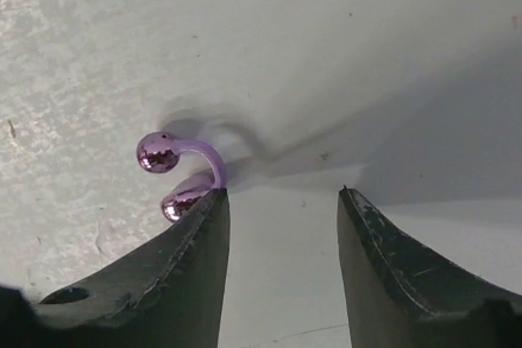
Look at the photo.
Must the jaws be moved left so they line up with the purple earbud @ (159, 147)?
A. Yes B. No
A. Yes

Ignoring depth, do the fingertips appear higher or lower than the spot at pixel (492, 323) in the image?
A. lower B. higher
B. higher

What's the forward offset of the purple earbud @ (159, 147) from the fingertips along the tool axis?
1.6 cm.

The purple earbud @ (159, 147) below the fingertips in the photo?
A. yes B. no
B. no

